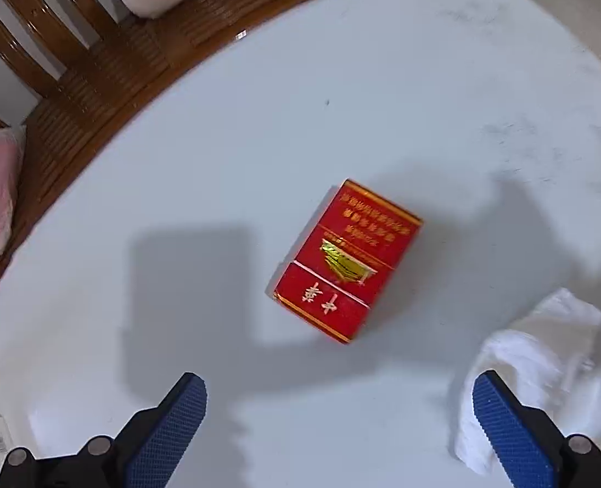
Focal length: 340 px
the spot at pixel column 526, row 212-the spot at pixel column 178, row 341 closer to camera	The spot at pixel column 526, row 212.
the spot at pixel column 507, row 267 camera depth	19 centimeters.
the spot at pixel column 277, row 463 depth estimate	19 centimeters.
